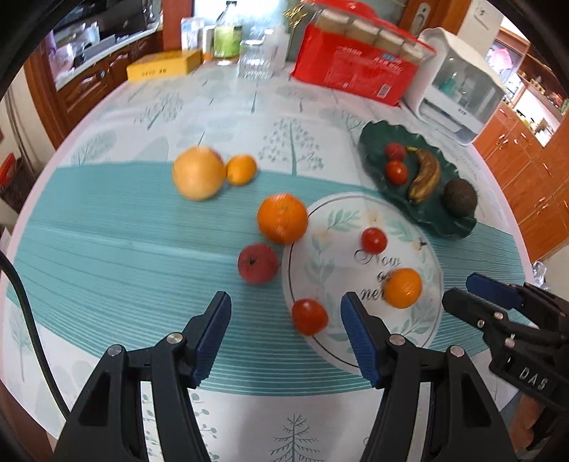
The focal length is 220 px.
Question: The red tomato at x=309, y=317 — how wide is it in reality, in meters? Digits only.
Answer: 0.027

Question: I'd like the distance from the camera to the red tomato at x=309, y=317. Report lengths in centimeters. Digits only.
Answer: 15.7

